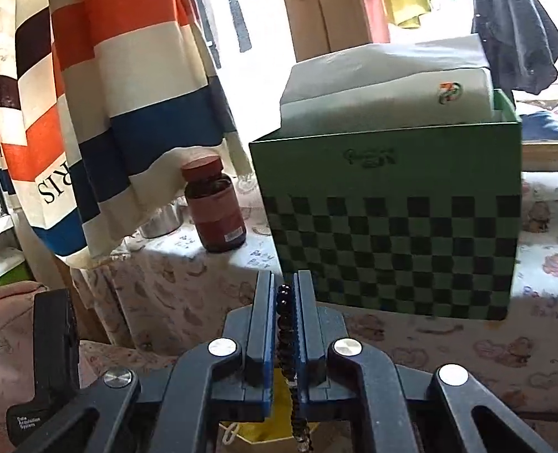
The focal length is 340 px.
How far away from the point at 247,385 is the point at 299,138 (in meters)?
0.161

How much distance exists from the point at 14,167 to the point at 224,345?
617mm

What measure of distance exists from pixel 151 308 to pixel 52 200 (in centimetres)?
23.0

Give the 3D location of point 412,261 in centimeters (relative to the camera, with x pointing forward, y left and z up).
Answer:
(20.5, -8.5, -2.4)

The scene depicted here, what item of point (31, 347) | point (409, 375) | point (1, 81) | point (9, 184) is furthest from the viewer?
point (9, 184)

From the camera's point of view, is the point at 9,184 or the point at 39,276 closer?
the point at 9,184

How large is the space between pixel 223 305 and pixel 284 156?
235 mm

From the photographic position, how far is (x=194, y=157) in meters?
0.361

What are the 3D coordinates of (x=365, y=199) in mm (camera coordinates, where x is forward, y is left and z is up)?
(201, -52, 16)

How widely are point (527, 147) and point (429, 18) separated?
39.3 centimetres

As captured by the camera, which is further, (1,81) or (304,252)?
(1,81)

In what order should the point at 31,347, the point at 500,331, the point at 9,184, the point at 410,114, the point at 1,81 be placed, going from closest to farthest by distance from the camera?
the point at 410,114 < the point at 500,331 < the point at 31,347 < the point at 1,81 < the point at 9,184

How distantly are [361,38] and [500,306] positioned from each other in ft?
1.012

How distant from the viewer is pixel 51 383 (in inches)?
6.24

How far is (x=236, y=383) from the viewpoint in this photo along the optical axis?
7.6cm

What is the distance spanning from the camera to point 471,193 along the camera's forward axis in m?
0.164

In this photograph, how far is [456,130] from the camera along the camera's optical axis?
0.153 metres

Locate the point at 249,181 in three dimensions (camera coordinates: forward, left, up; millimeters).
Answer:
(438, 38, 59)

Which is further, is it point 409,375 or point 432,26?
point 432,26

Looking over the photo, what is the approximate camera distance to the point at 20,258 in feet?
3.499

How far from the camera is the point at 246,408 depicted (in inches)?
2.76

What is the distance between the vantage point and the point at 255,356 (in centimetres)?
8.0

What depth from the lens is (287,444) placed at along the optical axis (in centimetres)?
25.1
